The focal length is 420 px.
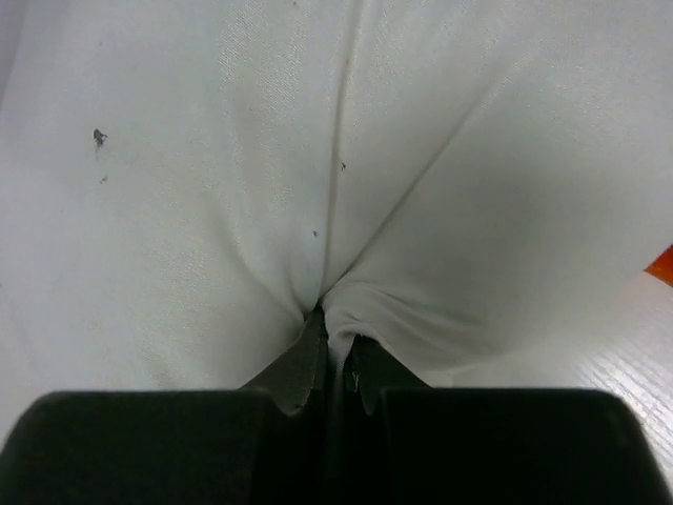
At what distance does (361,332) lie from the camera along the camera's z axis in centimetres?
11.9

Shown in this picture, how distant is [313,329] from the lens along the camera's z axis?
122 millimetres

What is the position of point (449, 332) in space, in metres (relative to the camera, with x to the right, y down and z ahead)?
(0.040, 0.029, 0.151)

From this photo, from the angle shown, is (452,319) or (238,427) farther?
(452,319)

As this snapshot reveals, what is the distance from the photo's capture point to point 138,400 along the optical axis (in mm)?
35

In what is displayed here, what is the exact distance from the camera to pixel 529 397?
3.4 cm

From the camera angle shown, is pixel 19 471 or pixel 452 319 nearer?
pixel 19 471

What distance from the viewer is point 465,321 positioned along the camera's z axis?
151 millimetres

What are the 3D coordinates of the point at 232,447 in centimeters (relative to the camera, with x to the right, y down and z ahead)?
(-0.8, 1.5, 3.2)

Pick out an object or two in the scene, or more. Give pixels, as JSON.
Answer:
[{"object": "pillow", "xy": [263, 158]}]

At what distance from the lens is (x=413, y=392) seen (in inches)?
1.40

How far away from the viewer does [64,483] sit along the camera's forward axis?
0.030 metres

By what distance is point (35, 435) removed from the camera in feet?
0.108
